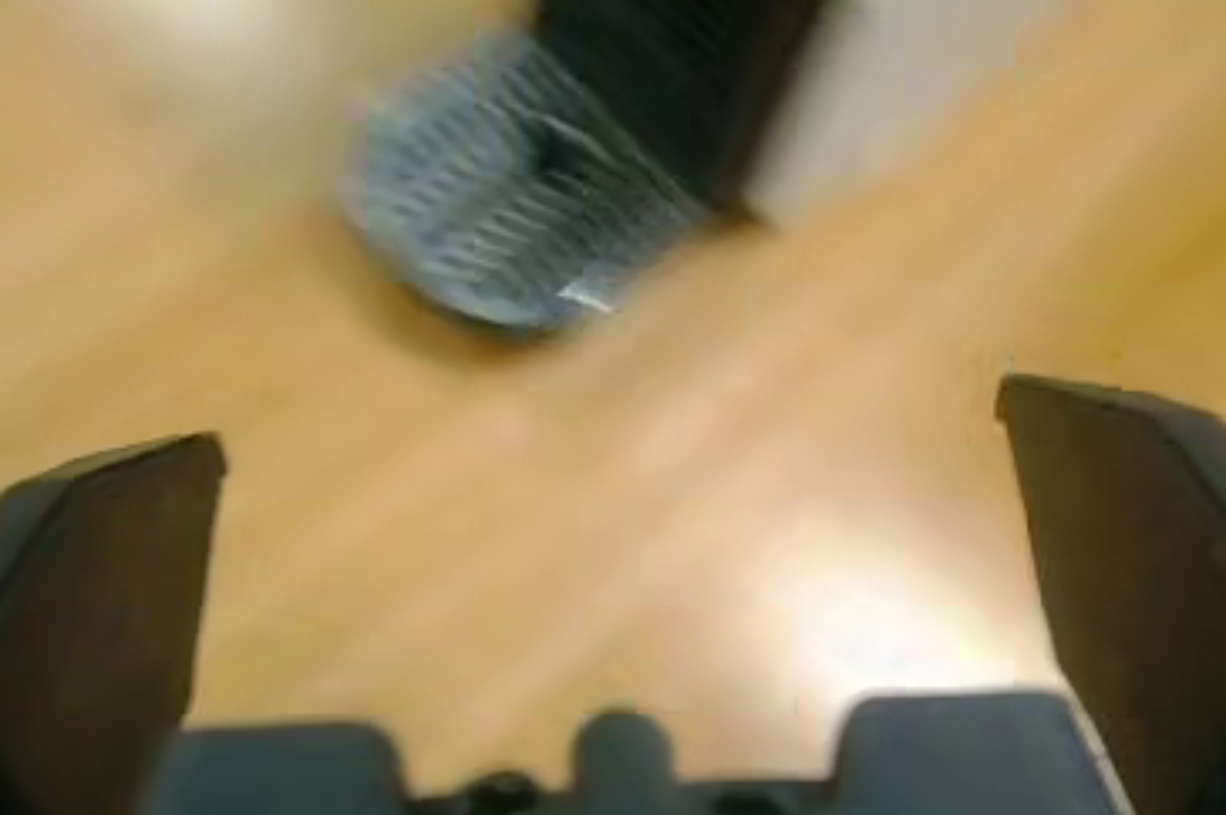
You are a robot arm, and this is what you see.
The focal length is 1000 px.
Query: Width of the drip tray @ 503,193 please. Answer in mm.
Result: 89 mm.
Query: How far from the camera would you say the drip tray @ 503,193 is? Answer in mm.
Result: 286 mm.
